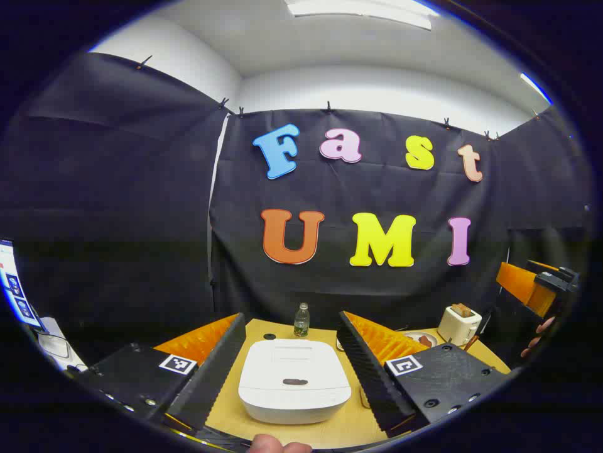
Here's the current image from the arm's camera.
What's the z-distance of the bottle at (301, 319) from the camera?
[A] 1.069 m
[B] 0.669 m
B
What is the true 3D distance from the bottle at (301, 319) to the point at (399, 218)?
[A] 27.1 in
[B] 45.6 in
A
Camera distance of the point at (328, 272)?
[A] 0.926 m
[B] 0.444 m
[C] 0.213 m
A
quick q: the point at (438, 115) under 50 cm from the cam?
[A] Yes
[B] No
B
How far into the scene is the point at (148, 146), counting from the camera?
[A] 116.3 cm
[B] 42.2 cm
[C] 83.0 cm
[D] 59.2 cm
D
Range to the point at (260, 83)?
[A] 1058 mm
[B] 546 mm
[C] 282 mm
A
